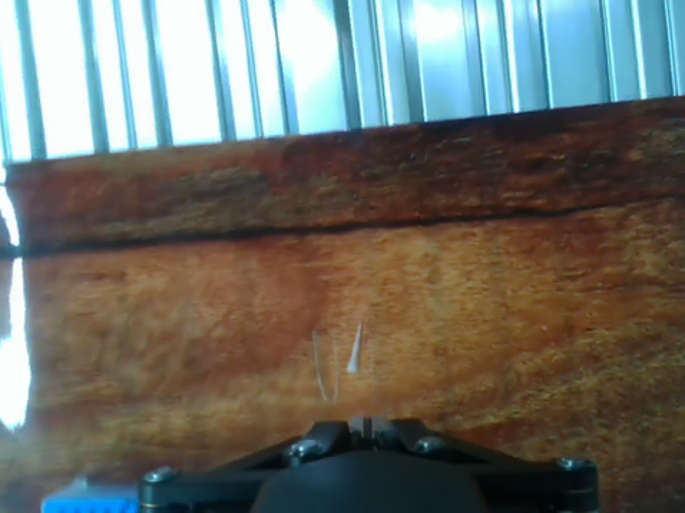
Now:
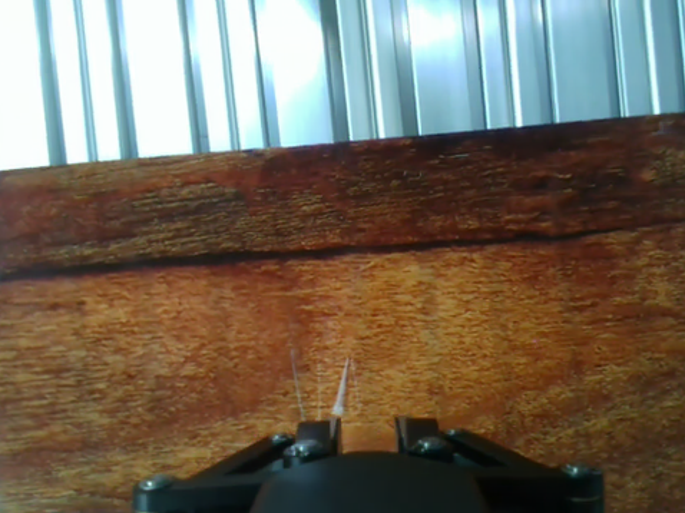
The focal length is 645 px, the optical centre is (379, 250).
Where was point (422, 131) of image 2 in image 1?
[427, 117]
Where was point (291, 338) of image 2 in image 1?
[310, 305]
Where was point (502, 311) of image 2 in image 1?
[501, 280]
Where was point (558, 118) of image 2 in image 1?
[552, 103]
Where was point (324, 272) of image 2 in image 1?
[340, 246]
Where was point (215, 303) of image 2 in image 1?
[243, 273]
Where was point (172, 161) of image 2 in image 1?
[203, 148]
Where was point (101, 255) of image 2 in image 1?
[140, 231]
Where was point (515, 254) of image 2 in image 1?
[513, 228]
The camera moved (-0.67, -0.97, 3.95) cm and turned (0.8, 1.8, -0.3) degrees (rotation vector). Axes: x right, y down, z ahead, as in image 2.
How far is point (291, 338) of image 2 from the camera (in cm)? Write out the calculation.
Same point in image 1: (310, 305)
Lens distortion: small
With the camera's turn undone = (310, 305) rotated by (-0.8, -1.8, 0.3) degrees = (289, 314)
Disparity in y = 314 - 338 = -24 px
Pixels from centre = 314 - 250 = 64 px
Depth = (focal length × move down - pixels from centre × move ahead) / disparity = (645 × (-0.97) - 64 × 3.95) / (-24) = (-625.65 - 252.8) / (-24) = -878.45 / (-24) = 36.6 cm
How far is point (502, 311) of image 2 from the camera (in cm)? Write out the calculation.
Same point in image 1: (501, 280)
Lens distortion: small
With the camera's turn undone = (501, 280) rotated by (-0.8, -1.8, 0.3) degrees = (480, 289)
Disparity in x = 480 - 502 = -22 px
Pixels from centre = 480 - 379 = 101 px
Depth = (focal length × move right - pixels from centre × move ahead) / disparity = (645 × (-0.67) - 101 × 3.95) / (-22) = (-432.15 - 398.95) / (-22) = -831.1 / (-22) = 37.8 cm
